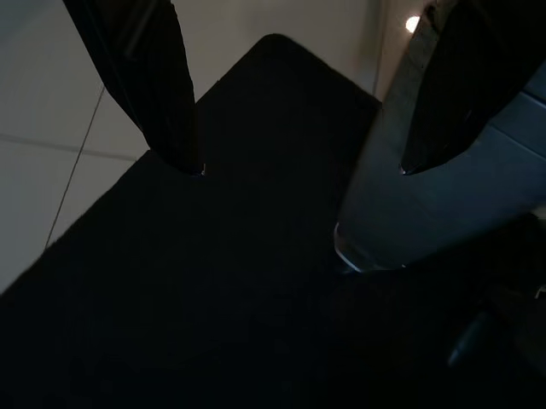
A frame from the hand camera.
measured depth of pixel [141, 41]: 67 mm.
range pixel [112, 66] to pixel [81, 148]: 842 mm.
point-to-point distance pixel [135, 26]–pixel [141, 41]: 3 mm.
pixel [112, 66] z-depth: 66 mm.
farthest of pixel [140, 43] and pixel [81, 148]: Pixel [81, 148].
